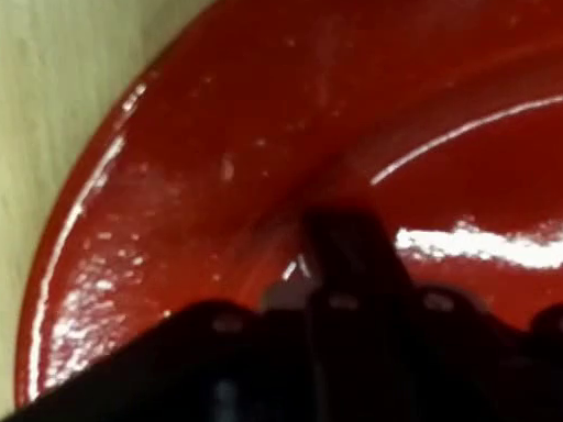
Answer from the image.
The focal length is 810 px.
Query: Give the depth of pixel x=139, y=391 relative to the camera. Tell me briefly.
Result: The camera is separated from pixel x=139, y=391 by 102 millimeters.
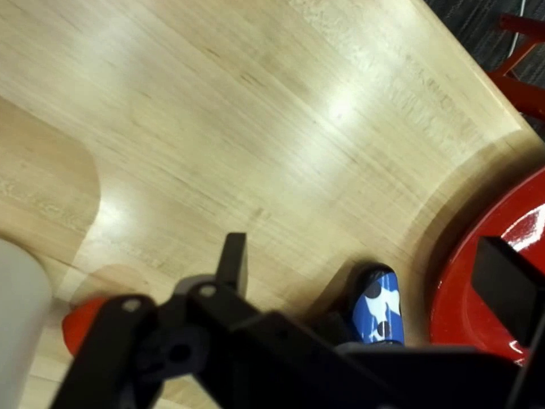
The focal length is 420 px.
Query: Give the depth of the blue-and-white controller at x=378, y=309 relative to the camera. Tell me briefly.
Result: The camera is separated from the blue-and-white controller at x=378, y=309 by 292 millimeters.
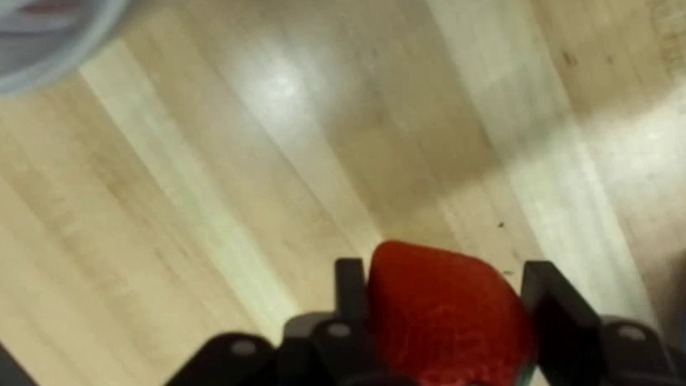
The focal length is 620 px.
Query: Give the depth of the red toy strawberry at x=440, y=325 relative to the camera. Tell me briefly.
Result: The camera is separated from the red toy strawberry at x=440, y=325 by 143 millimeters.
